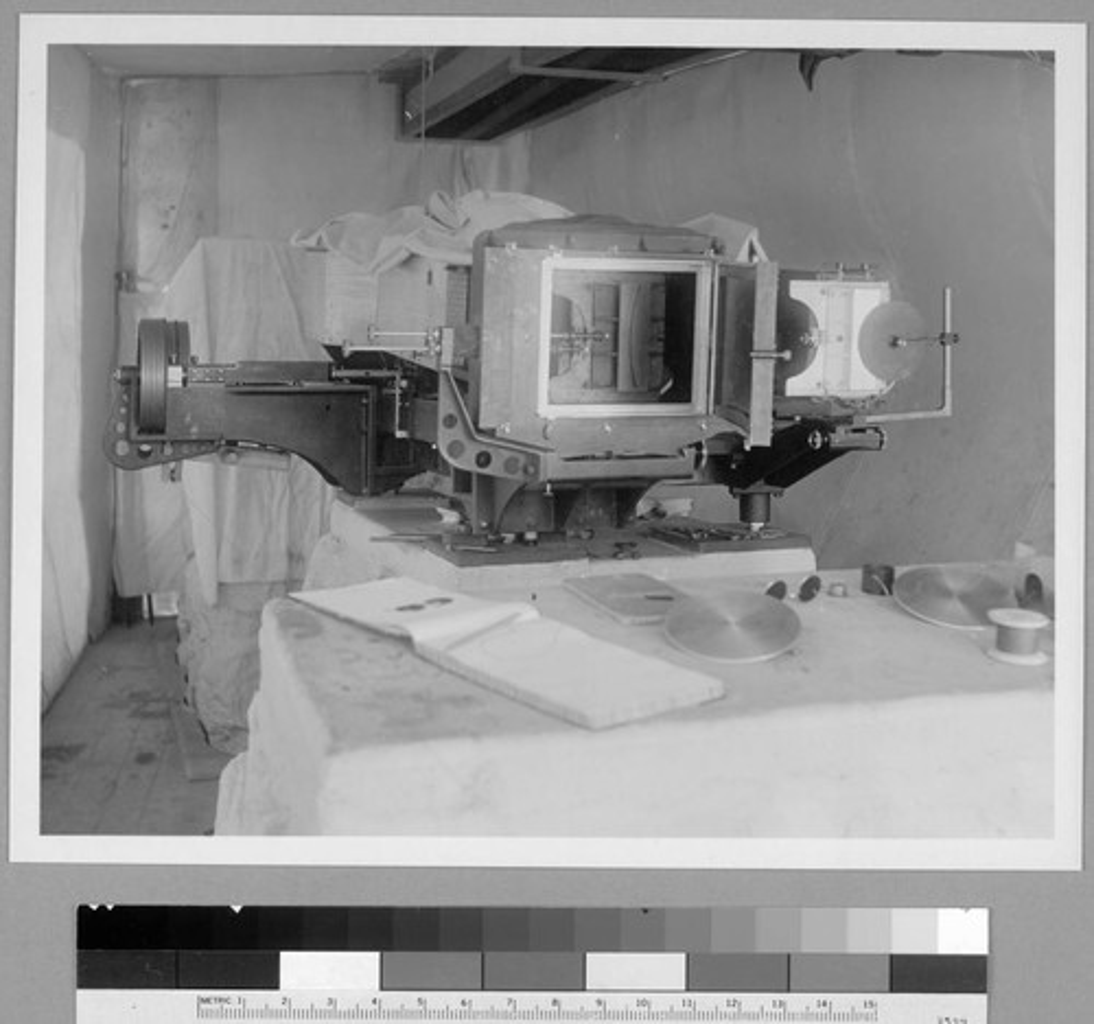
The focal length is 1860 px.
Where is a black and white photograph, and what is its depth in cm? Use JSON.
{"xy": [545, 445], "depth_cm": 42.6}
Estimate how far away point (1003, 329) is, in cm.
40.2
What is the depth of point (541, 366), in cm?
42.3
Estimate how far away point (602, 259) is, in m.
0.419
